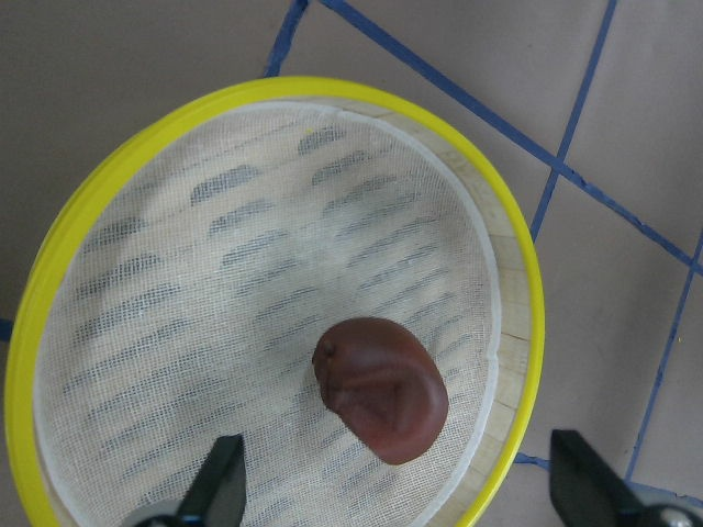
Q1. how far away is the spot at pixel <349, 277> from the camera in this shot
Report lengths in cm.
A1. I'd estimate 23.2 cm.

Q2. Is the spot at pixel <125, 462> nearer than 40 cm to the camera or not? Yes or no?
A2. Yes

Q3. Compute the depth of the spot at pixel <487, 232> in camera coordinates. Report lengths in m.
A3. 0.247 m, roughly.

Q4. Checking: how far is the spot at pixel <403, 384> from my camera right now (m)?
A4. It's 0.207 m away.

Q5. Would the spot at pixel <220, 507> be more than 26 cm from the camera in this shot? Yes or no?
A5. No

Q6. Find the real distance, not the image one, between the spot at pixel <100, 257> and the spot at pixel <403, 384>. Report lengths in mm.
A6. 123 mm or so.

